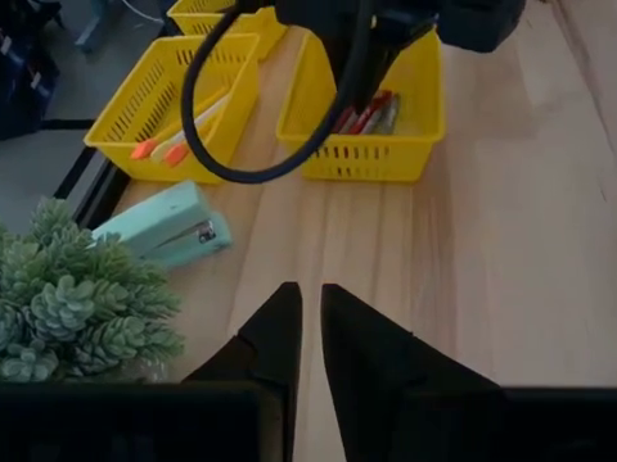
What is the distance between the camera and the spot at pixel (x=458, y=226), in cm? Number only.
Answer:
29.8
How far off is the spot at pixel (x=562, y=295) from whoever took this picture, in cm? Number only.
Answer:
26.0
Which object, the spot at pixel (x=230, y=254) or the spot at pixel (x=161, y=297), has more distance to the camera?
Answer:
spot at pixel (x=230, y=254)
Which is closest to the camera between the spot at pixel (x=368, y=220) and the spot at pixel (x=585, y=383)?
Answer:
spot at pixel (x=585, y=383)
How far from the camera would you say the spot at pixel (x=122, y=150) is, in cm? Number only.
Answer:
31.4
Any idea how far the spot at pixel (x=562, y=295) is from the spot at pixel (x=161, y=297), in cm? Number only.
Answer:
23.3
